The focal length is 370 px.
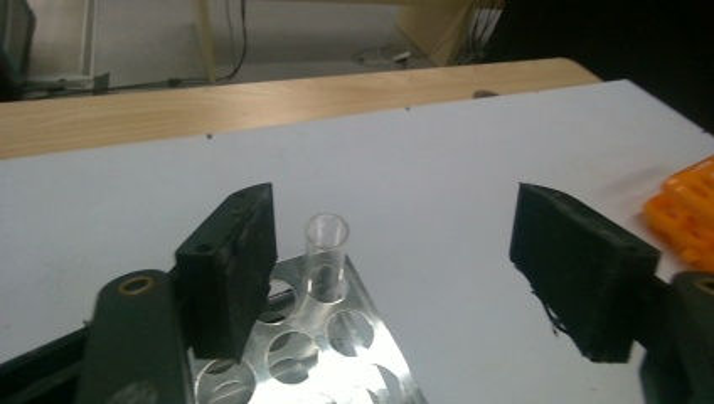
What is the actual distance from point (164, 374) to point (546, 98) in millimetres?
514

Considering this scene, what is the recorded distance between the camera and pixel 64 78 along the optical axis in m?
1.364

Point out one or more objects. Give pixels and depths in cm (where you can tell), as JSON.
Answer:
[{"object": "metal rack", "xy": [371, 335], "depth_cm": 14.3}, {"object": "clear tube", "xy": [325, 260]}]

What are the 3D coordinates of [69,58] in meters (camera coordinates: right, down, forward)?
(-1.151, -0.579, 1.454)

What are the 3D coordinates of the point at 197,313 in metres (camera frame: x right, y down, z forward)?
(-0.031, 0.021, 0.070)

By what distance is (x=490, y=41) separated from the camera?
137.0cm

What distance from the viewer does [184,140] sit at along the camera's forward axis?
11.74 inches

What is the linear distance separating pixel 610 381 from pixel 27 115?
1.607ft

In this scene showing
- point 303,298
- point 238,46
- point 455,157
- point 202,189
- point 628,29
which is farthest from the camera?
point 238,46

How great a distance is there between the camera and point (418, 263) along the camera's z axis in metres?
0.260

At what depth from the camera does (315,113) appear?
0.387 m

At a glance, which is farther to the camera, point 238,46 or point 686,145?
point 238,46

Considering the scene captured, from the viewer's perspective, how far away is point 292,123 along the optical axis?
33.8 centimetres

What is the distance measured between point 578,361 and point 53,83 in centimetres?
175.3

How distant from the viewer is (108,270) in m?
0.215

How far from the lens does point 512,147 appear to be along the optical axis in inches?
14.84

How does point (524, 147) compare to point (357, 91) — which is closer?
point (524, 147)

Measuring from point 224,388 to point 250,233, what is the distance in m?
0.073
